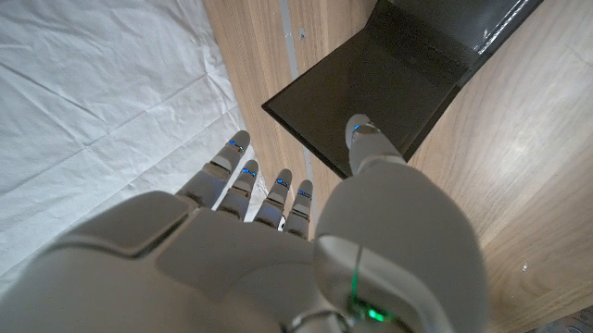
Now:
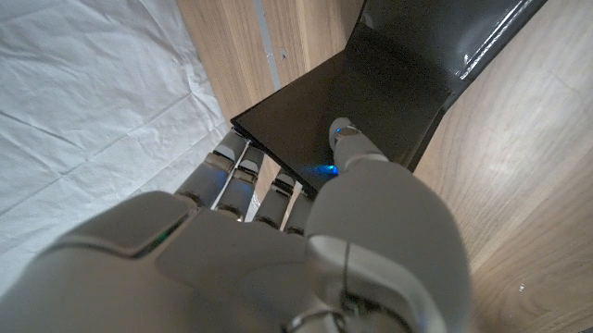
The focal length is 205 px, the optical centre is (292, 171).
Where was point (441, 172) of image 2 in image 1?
[453, 151]
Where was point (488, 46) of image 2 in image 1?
[509, 20]
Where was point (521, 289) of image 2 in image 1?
[524, 268]
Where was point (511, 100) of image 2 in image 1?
[527, 75]
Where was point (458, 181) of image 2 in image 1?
[469, 160]
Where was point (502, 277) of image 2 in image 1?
[506, 256]
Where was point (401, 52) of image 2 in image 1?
[421, 28]
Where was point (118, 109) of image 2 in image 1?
[138, 86]
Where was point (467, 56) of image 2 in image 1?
[487, 30]
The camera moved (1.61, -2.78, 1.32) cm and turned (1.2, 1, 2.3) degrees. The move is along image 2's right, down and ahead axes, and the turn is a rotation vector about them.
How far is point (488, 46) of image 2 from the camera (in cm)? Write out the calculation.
In image 1: (509, 20)
Lens distortion: small, but non-square pixels can throw off triangulation
Depth by eye ≈ 16.6 cm
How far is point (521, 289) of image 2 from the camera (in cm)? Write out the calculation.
In image 1: (524, 268)
Lens distortion: small, but non-square pixels can throw off triangulation
Depth by eye ≈ 27.4 cm
